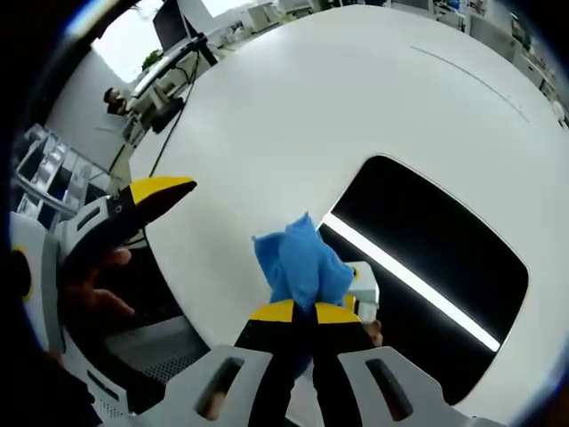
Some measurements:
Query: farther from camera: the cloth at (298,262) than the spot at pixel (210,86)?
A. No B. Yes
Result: A
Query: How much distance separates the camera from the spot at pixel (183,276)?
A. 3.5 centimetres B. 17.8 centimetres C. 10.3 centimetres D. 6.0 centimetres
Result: B
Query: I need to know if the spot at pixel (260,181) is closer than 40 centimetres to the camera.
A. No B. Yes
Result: B
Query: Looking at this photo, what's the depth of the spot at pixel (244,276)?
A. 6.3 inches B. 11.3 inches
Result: A
